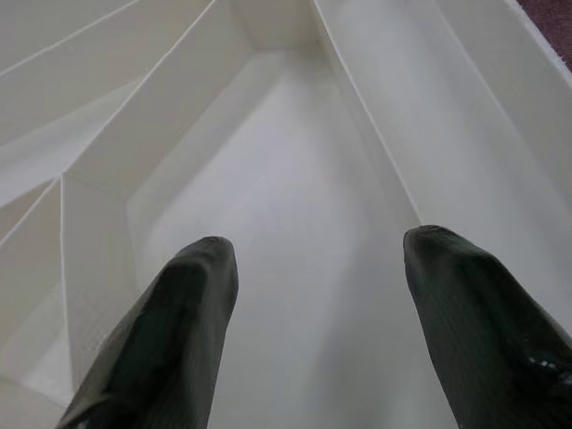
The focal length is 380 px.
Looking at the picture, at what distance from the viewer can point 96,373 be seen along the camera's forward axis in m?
0.062

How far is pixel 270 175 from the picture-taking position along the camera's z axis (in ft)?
0.526

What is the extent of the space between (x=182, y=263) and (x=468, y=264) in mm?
55

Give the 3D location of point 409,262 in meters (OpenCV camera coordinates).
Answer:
(0.031, 0.012, 0.095)

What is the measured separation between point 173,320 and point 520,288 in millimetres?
59

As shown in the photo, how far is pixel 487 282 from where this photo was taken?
0.066 meters

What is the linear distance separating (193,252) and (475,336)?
0.056m

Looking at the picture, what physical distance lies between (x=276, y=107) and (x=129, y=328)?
0.137 metres

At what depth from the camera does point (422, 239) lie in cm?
8.9

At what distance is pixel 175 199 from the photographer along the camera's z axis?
0.182 meters

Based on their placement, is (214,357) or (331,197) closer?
(214,357)

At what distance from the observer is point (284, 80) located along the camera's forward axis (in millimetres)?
187

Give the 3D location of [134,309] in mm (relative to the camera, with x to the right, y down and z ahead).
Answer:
(-27, 17, 68)

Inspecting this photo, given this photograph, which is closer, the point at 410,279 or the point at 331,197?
the point at 410,279

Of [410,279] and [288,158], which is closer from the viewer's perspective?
[410,279]

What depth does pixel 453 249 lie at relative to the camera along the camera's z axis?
0.077m

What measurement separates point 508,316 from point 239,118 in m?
0.144

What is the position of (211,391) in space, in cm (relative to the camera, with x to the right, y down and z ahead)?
(-1.6, 3.8, 8.0)

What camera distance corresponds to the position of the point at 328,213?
14.6 cm

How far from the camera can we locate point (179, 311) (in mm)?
62
